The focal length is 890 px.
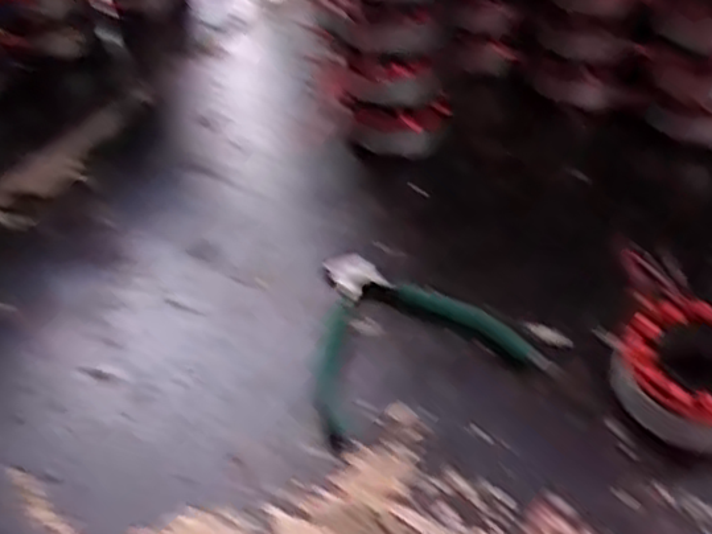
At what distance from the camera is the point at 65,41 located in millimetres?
813

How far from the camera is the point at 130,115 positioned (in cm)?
76.9

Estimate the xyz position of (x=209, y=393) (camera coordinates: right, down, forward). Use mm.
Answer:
(-86, 74, 530)

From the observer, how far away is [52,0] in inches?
30.95

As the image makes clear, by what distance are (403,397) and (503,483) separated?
78 mm

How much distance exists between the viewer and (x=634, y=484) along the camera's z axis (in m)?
0.467

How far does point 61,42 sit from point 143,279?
293mm

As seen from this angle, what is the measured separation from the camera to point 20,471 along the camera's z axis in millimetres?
489

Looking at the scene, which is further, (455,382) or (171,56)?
(171,56)

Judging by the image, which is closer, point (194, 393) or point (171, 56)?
point (194, 393)

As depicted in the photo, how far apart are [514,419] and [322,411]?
0.109 metres

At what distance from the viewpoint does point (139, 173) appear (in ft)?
2.504

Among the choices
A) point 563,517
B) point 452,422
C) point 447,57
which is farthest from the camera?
point 447,57

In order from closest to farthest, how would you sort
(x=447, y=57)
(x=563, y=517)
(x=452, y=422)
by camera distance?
(x=563, y=517)
(x=452, y=422)
(x=447, y=57)

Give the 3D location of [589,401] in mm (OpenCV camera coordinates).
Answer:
(134, 77, 506)

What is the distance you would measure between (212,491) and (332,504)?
0.065 metres

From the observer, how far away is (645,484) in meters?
0.466

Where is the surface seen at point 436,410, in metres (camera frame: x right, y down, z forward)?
(0.046, 0.083, 0.513)

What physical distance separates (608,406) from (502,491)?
8.3cm

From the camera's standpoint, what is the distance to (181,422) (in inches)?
20.31

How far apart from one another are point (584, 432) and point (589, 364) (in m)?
0.048

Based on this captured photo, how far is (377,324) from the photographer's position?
0.551m

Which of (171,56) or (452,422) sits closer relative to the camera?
(452,422)
